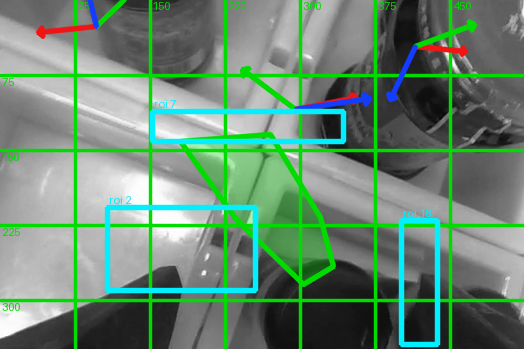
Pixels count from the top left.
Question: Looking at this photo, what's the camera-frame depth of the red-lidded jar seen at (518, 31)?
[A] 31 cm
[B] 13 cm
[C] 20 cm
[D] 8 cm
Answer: [B]

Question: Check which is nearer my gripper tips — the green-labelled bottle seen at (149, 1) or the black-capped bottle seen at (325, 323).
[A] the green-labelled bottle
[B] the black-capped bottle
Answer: [B]

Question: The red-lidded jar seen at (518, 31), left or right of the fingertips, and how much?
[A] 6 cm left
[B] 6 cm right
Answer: [B]

